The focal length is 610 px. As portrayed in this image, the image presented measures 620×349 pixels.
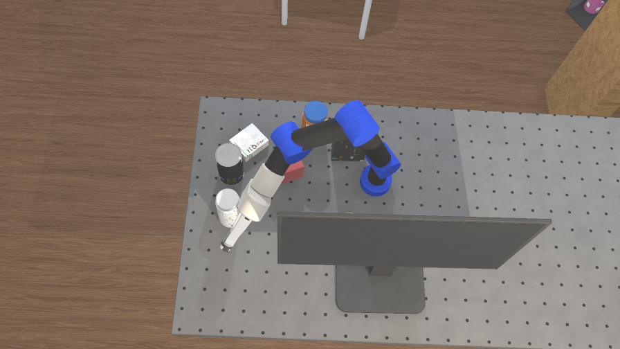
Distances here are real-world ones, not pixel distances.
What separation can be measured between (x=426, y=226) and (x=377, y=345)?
51.76 inches

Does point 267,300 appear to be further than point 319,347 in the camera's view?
No

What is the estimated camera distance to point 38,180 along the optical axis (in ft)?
8.419

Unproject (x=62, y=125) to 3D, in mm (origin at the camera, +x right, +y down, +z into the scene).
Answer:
(-1084, -214, 2678)

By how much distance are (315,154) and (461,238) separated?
22.06 inches

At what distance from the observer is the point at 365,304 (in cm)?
149.3

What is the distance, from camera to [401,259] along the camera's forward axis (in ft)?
4.451

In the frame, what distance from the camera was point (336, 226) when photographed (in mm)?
1163

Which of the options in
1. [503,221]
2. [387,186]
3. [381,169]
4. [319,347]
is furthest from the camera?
[319,347]

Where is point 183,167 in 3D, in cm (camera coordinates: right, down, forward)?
(-54.2, -3.1, 262.3)

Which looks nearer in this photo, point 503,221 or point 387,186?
point 503,221

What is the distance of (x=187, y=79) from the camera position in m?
2.806

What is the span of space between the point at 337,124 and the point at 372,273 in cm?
46.1

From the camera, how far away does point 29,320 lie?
2.329 meters

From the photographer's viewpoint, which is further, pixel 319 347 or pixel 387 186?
pixel 319 347

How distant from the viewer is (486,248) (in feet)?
4.204

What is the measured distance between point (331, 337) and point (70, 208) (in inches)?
59.12

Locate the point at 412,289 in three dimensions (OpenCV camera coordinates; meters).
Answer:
(0.255, 0.284, 1.515)

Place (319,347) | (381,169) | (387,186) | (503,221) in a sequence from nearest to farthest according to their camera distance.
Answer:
(503,221) → (381,169) → (387,186) → (319,347)

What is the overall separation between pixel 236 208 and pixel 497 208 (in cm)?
69.2

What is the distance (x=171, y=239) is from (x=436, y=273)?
1292 mm

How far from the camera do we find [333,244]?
1268mm

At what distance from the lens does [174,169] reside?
2615 millimetres
